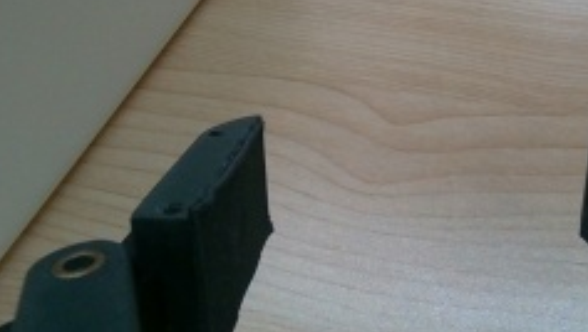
What's the additional depth of the surface at (x=147, y=117) compared with the surface at (x=509, y=288)?
6.6 centimetres.

Check whether the distance from the camera to the surface at (x=63, y=68) is below 10 centimetres. Return a boolean.
False

Is the surface at (x=55, y=278) further back in the scene than the surface at (x=184, y=35)? Return a boolean.
False

